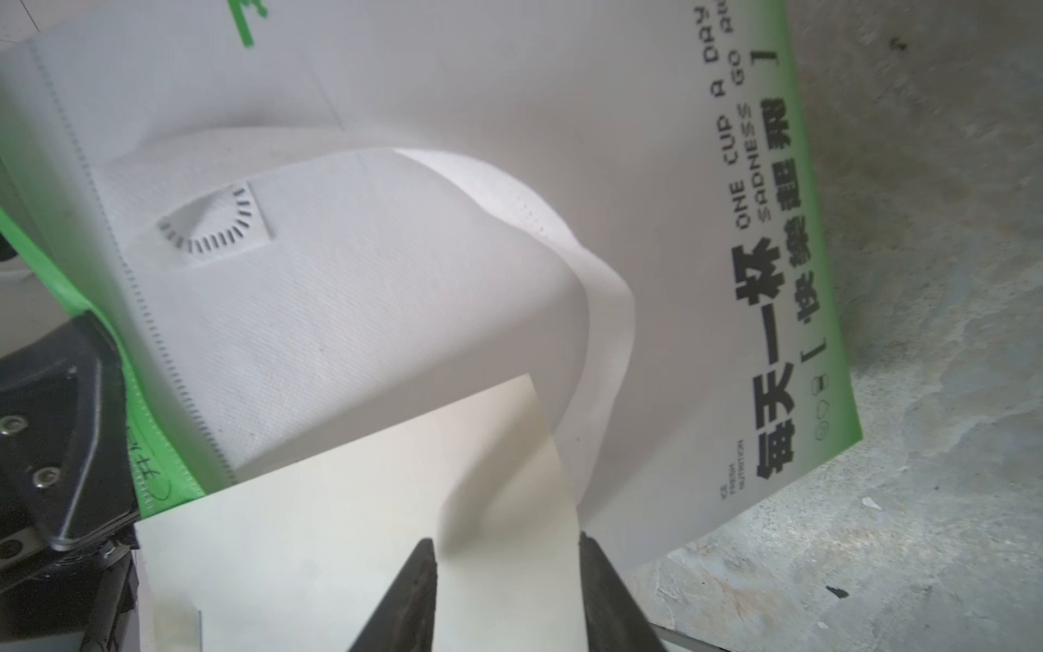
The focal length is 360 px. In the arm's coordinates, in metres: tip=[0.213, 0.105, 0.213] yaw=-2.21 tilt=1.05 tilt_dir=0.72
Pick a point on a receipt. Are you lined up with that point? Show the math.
Receipt: pixel (349, 519)
Spot straight below the gripper: (726, 448)
Error right in the picture ≈ -0.038 m
Error up in the picture ≈ -0.004 m
Picture right, in the arm's axes = (cos(yaw), sin(yaw)) = (cos(-2.21), sin(-2.21)) = (-0.597, -0.803)
Picture up, in the arm's axes = (-sin(yaw), cos(yaw)) = (0.803, -0.597)
Move = error right · picture right + error up · picture up = -0.038 · (-0.597, -0.803) + (-0.004) · (0.803, -0.597) = (0.019, 0.033) m
New position = tip + move = (0.213, 0.105) + (0.019, 0.033) = (0.232, 0.138) m
Distance to move = √(0.019² + 0.033²) = 0.038 m
Lined up (within 0.02 m)? 0.038 ≥ 0.02, so no
